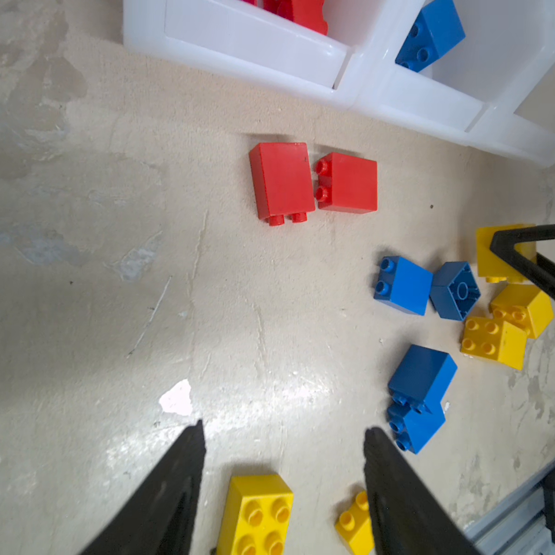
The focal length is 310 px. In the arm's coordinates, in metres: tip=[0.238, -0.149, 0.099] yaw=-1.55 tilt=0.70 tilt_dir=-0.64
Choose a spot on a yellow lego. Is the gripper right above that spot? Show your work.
Yellow lego: pixel (259, 496)
Going straight down, the gripper lands at: (208, 378)
Offset right in the image ≈ 0.024 m
Offset up in the image ≈ -0.058 m
Image right, in the arm's axes = (cos(yaw), sin(yaw)) = (cos(-1.55), sin(-1.55)) = (0.021, -1.000)
Image up, in the arm's axes = (-sin(yaw), cos(yaw)) = (1.000, 0.021)
Move = offset right × image right + offset up × image up = 0.024 × (0.021, -1.000) + (-0.058) × (1.000, 0.021) = (-0.057, -0.025) m
New position = tip + move = (0.238, -0.149) + (-0.057, -0.025) = (0.181, -0.174) m
Length of the move = √((-0.057)² + (-0.025)²) = 0.062 m
Lined up (within 0.02 m)? 0.062 ≥ 0.02, so no
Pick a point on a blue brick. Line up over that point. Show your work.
Blue brick: pixel (453, 287)
Going straight down, the gripper lands at: (208, 378)
Offset right in the image ≈ 0.187 m
Offset up in the image ≈ 0.047 m
Image right, in the arm's axes = (cos(yaw), sin(yaw)) = (cos(-1.55), sin(-1.55)) = (0.021, -1.000)
Image up, in the arm's axes = (-sin(yaw), cos(yaw)) = (1.000, 0.021)
Move = offset right × image right + offset up × image up = 0.187 × (0.021, -1.000) + 0.047 × (1.000, 0.021) = (0.051, -0.186) m
New position = tip + move = (0.238, -0.149) + (0.051, -0.186) = (0.289, -0.335) m
Length of the move = √(0.051² + (-0.186)²) = 0.193 m
Lined up before moving (within 0.02 m)? 0.193 ≥ 0.02, so no
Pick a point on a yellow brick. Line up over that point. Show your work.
Yellow brick: pixel (354, 525)
Going straight down, the gripper lands at: (208, 378)
Offset right in the image ≈ 0.096 m
Offset up in the image ≈ -0.099 m
Image right, in the arm's axes = (cos(yaw), sin(yaw)) = (cos(-1.55), sin(-1.55)) = (0.021, -1.000)
Image up, in the arm's axes = (-sin(yaw), cos(yaw)) = (1.000, 0.021)
Move = offset right × image right + offset up × image up = 0.096 × (0.021, -1.000) + (-0.099) × (1.000, 0.021) = (-0.097, -0.098) m
New position = tip + move = (0.238, -0.149) + (-0.097, -0.098) = (0.141, -0.247) m
Length of the move = √((-0.097)² + (-0.098)²) = 0.138 m
Lined up before moving (within 0.02 m)? 0.138 ≥ 0.02, so no
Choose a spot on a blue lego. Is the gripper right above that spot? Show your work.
Blue lego: pixel (404, 280)
Going straight down, the gripper lands at: (208, 378)
Offset right in the image ≈ 0.135 m
Offset up in the image ≈ 0.051 m
Image right, in the arm's axes = (cos(yaw), sin(yaw)) = (cos(-1.55), sin(-1.55)) = (0.021, -1.000)
Image up, in the arm's axes = (-sin(yaw), cos(yaw)) = (1.000, 0.021)
Move = offset right × image right + offset up × image up = 0.135 × (0.021, -1.000) + 0.051 × (1.000, 0.021) = (0.054, -0.134) m
New position = tip + move = (0.238, -0.149) + (0.054, -0.134) = (0.292, -0.283) m
Length of the move = √(0.054² + (-0.134)²) = 0.144 m
Lined up (within 0.02 m)? 0.144 ≥ 0.02, so no
